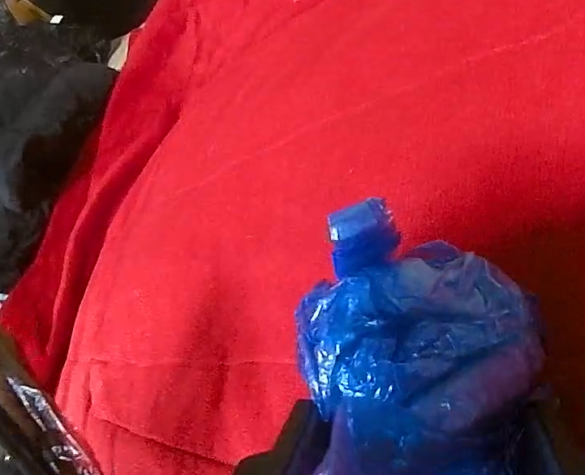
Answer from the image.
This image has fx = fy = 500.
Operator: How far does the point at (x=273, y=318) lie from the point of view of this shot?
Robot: About 23.5 centimeters.
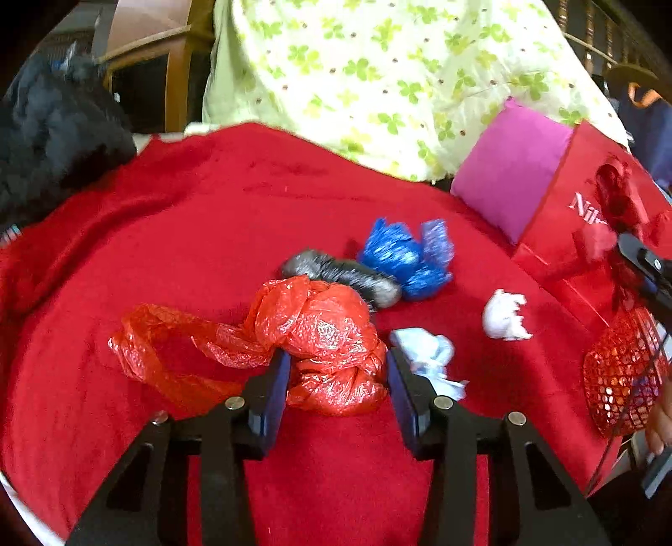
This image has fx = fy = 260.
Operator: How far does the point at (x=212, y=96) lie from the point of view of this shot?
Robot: About 66.2 centimeters.
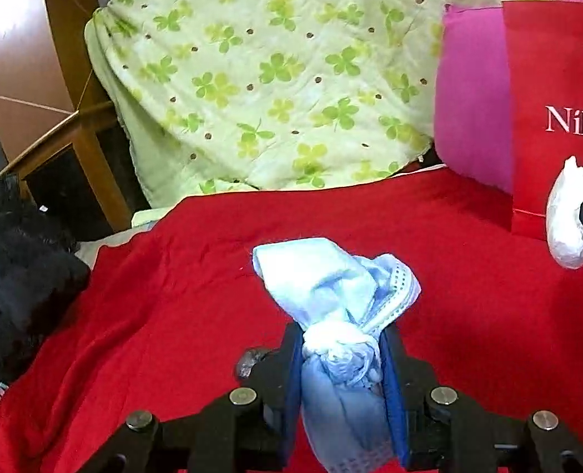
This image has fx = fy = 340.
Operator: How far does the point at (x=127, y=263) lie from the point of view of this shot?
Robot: About 62.6 centimeters.
